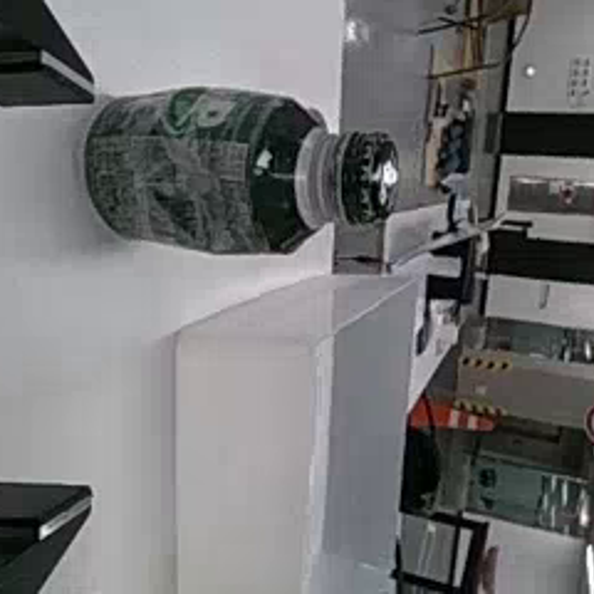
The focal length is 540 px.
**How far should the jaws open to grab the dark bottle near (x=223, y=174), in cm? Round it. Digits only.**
6

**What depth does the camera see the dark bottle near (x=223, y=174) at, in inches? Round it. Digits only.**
8

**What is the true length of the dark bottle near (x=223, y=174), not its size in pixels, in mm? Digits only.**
130

